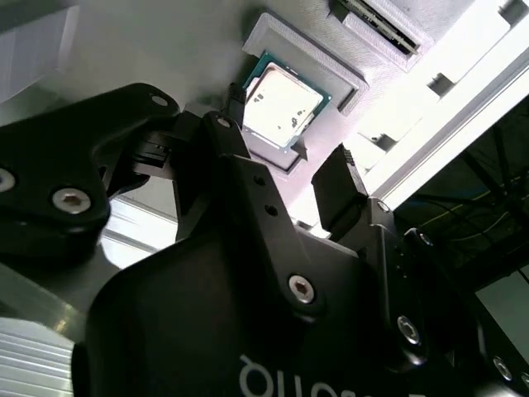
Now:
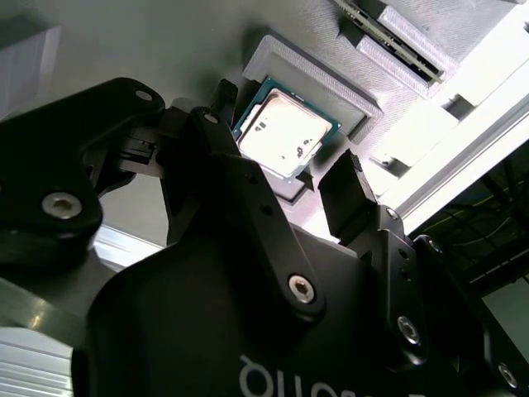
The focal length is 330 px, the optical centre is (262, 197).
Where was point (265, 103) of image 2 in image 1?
[263, 76]
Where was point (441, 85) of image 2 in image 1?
[419, 58]
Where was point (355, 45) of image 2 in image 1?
[341, 22]
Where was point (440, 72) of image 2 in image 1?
[417, 46]
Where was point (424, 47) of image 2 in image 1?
[402, 22]
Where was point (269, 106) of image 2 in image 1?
[267, 78]
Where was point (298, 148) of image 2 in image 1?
[293, 118]
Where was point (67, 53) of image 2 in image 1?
[85, 30]
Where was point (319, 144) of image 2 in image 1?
[311, 115]
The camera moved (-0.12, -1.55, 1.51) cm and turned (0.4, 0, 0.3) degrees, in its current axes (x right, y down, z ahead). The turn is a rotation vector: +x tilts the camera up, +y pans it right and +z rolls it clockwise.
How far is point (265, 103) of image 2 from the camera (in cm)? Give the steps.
Match in image 1: (263, 76)
Lens distortion: small
Corrected for the turn = (263, 76) rotated by (-0.4, 0, -0.3) degrees = (262, 79)
Shift in y = 79 - 103 = -24 px
Pixels from centre = 79 - 197 = -118 px
Depth = (focal length × move down - pixels from centre × move ahead) / shift = (330 × (-1.55) - (-118) × 1.51) / (-24) = (-511.5 - (-178.18)) / (-24) = -333.32 / (-24) = 13.9 cm
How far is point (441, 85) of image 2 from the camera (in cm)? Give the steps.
Match in image 1: (419, 58)
Lens distortion: small
Corrected for the turn = (419, 58) rotated by (-0.4, 0, -0.3) degrees = (418, 60)
Shift in y = 60 - 85 = -25 px
Pixels from centre = 60 - 197 = -137 px
Depth = (focal length × move down - pixels from centre × move ahead) / shift = (330 × (-1.55) - (-137) × 1.51) / (-25) = (-511.5 - (-206.87)) / (-25) = -304.63 / (-25) = 12.2 cm
